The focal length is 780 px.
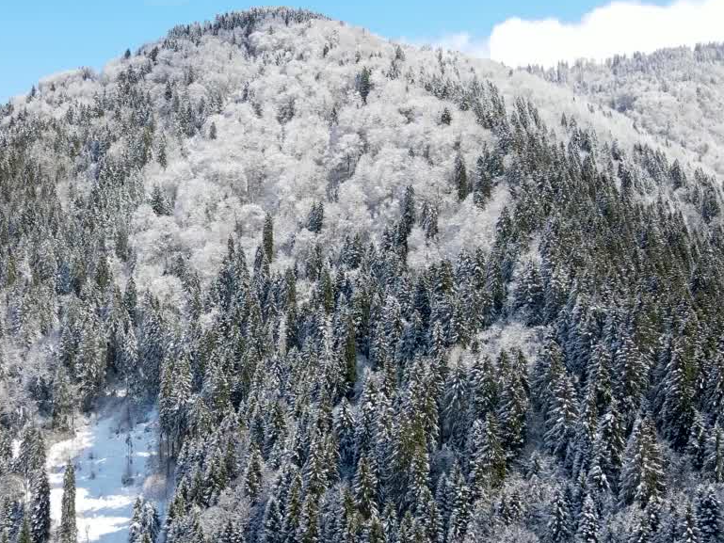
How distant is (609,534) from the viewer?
8022 centimetres

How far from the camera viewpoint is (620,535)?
79.3 metres

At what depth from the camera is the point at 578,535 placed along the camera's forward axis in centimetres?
8053

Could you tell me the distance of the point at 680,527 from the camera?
248ft
